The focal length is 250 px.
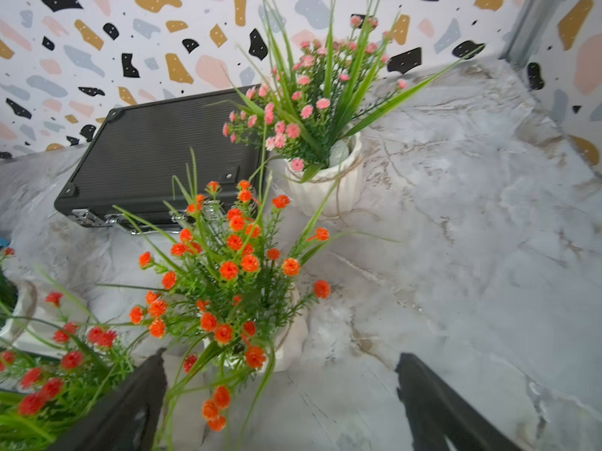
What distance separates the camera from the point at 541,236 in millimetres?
278

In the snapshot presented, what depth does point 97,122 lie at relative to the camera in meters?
0.499

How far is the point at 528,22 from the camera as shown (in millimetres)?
396

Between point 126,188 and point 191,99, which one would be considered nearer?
point 126,188

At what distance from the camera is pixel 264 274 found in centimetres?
15.7

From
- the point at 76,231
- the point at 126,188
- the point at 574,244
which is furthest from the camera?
the point at 76,231

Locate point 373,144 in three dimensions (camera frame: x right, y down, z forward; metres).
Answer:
(0.102, -0.109, 0.374)

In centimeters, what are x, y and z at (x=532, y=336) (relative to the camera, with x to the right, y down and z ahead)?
(20.2, 9.1, 23.8)

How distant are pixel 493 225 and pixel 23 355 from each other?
407 mm

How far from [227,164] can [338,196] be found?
0.145 m

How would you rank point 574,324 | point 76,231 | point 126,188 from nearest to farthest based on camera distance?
point 574,324 < point 126,188 < point 76,231

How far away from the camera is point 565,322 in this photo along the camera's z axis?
9.47 inches

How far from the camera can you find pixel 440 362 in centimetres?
23.8

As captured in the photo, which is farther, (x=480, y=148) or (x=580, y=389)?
(x=480, y=148)

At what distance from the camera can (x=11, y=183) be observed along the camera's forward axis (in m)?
0.481

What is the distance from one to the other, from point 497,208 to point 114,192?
47.2cm

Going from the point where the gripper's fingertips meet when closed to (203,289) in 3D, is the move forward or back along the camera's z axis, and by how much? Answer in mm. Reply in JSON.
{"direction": "forward", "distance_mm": 50}

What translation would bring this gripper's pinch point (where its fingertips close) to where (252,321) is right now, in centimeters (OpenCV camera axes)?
(-2.1, -0.1, 4.3)

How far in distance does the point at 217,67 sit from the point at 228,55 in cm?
3.0

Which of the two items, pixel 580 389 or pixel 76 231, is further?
pixel 76 231

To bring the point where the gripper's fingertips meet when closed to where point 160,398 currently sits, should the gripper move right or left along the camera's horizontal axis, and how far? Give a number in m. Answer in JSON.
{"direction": "left", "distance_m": 0.044}

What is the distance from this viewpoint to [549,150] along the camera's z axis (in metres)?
0.325

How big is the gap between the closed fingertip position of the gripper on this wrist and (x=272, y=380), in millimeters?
181

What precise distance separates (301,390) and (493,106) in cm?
42.2

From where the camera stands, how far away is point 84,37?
0.378m

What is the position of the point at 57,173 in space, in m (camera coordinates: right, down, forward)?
(-0.490, -0.097, 0.469)

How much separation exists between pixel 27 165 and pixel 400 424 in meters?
0.784
